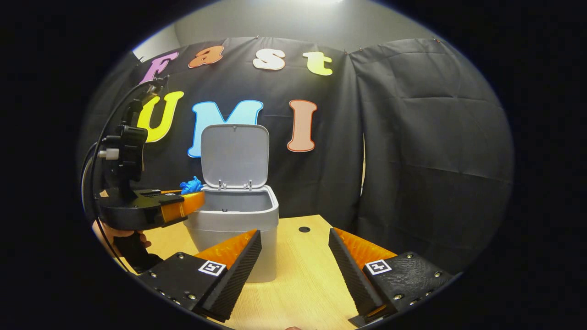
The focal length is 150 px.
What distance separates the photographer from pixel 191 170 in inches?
22.21

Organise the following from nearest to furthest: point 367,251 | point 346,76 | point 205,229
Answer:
point 367,251 → point 205,229 → point 346,76

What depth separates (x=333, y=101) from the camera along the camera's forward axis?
754 mm

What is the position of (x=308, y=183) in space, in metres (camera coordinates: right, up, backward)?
(0.074, -0.083, -0.809)

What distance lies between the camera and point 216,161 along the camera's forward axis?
369 millimetres

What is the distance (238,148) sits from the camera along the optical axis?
0.377 meters

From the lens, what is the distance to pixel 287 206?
31.27 inches

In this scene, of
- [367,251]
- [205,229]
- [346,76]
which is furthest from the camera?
[346,76]

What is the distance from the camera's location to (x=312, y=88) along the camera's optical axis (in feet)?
2.314

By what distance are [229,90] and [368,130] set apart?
76.2 cm

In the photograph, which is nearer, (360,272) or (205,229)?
(360,272)

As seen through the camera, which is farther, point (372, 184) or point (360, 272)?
point (372, 184)

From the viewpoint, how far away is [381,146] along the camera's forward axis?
2.094 ft

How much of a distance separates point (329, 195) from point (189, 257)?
831mm

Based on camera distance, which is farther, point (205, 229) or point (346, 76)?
point (346, 76)

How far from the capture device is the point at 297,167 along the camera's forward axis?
0.771 m

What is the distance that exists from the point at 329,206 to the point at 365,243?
2.559ft

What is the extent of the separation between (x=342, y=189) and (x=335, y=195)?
0.189ft

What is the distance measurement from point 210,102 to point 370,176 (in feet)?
2.985

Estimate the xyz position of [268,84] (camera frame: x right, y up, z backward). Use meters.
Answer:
(-0.137, 0.498, -0.627)

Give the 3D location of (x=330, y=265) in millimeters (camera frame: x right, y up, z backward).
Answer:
(109, -337, -355)

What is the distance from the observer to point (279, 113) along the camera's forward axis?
66.4cm

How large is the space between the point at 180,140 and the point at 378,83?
1.086 metres
